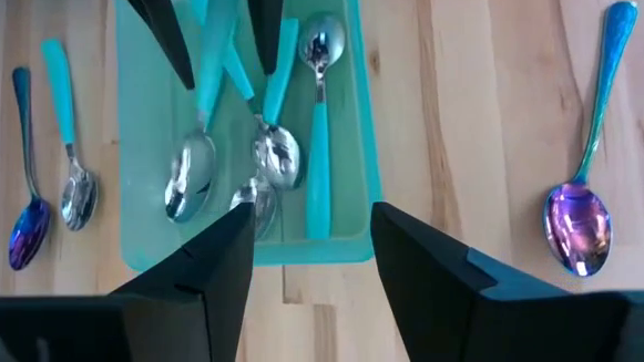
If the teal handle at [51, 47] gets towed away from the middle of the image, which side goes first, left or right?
left
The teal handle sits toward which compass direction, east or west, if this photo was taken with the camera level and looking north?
west
